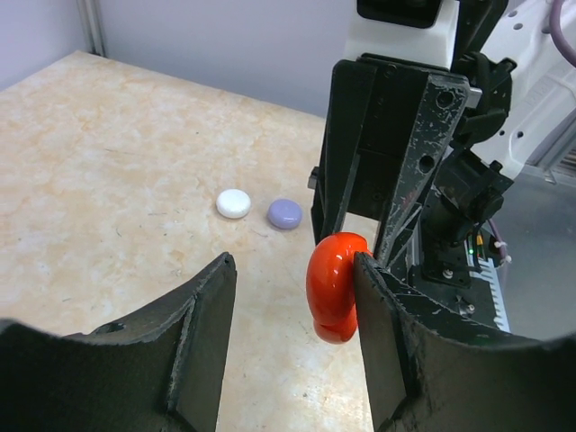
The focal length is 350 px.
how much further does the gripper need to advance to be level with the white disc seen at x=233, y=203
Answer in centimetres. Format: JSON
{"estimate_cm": 25.0}
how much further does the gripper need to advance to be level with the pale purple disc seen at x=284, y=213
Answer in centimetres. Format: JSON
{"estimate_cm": 24.3}
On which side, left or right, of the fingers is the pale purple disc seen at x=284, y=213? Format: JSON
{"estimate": "left"}
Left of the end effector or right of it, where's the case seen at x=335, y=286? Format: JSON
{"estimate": "right"}
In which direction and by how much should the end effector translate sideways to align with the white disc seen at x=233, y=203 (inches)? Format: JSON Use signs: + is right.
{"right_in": -3.4}
